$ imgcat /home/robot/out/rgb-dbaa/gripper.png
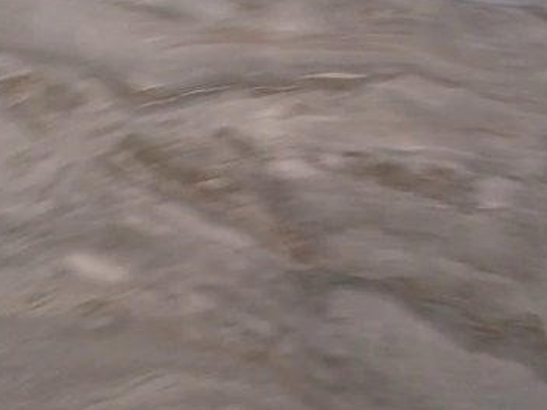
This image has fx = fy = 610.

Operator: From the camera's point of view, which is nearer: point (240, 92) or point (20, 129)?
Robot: point (20, 129)
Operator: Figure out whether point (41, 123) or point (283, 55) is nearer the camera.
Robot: point (41, 123)
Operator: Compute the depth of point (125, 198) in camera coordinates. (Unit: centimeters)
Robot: 35.0
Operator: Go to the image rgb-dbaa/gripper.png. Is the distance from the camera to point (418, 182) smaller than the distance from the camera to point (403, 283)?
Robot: no
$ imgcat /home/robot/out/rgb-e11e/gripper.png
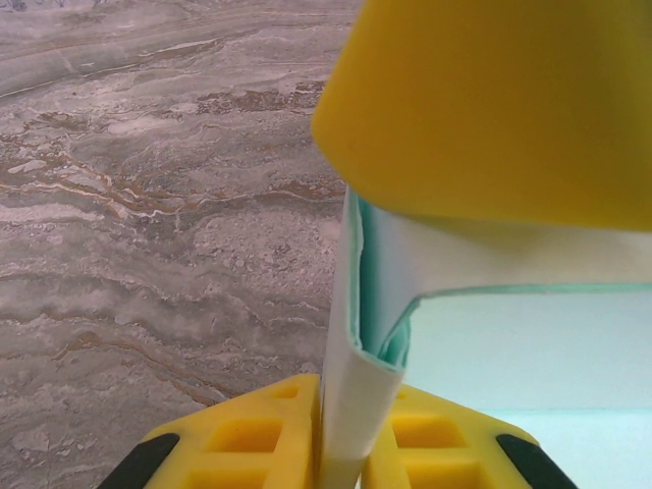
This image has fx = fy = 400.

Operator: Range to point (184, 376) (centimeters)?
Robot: 14.2
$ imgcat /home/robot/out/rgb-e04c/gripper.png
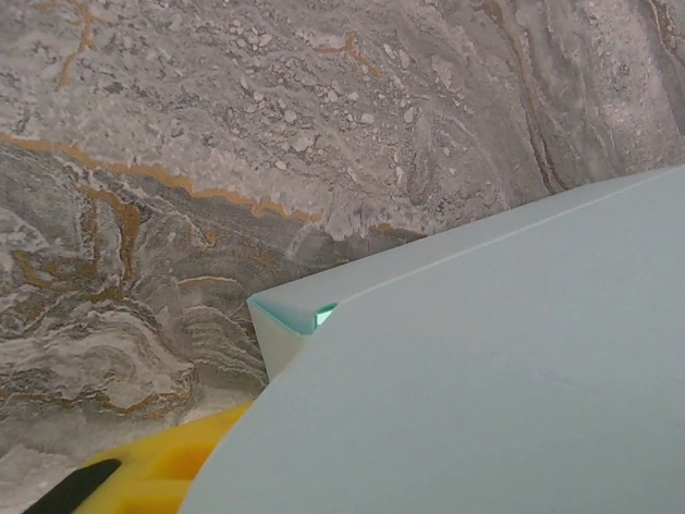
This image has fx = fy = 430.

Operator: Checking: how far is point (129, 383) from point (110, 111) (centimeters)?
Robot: 6.2
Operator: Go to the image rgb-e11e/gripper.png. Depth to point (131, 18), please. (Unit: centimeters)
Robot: 33.6
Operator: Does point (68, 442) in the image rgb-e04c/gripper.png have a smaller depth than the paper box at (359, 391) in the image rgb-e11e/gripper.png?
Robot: no
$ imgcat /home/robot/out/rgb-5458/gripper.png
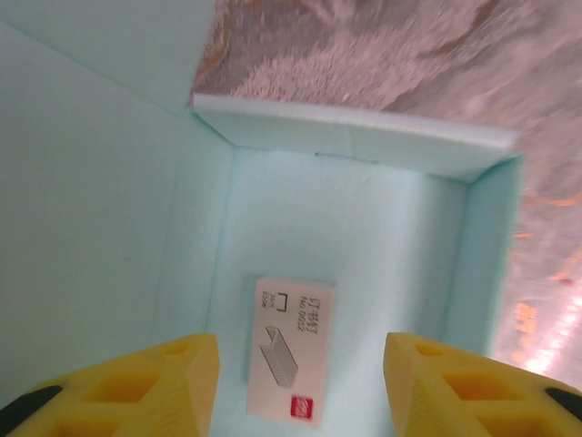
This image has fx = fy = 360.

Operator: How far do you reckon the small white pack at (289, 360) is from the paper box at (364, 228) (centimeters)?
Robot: 5.9
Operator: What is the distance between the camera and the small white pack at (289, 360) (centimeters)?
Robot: 13.6
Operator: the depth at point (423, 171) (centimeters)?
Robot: 14.0
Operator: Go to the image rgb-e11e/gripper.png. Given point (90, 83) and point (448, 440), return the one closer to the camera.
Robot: point (448, 440)
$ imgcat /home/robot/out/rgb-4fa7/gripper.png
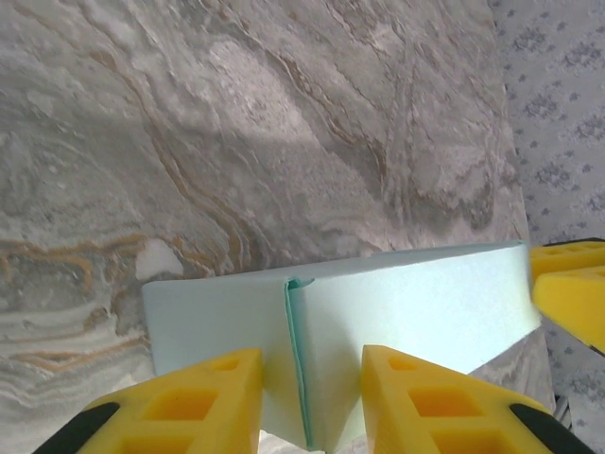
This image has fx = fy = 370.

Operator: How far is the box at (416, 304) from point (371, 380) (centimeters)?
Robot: 4.1
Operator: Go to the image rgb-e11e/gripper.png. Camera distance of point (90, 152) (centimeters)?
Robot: 21.6
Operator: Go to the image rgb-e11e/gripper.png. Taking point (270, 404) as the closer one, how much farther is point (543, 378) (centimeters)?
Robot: 5.7
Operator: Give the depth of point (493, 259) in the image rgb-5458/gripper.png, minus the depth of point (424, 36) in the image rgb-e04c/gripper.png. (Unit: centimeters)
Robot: -2.6
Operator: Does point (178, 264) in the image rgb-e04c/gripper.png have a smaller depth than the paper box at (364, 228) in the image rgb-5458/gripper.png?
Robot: yes
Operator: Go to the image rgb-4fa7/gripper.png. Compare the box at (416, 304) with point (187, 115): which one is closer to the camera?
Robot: box at (416, 304)
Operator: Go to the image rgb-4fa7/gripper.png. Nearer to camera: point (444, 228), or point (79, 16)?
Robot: point (79, 16)
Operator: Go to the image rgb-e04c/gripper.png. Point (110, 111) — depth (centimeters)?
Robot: 9.5
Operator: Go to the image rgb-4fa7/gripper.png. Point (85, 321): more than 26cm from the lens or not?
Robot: no
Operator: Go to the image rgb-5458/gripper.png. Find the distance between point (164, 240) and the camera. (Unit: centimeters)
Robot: 12.2
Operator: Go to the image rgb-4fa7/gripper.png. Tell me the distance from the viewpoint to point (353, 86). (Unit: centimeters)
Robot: 29.1
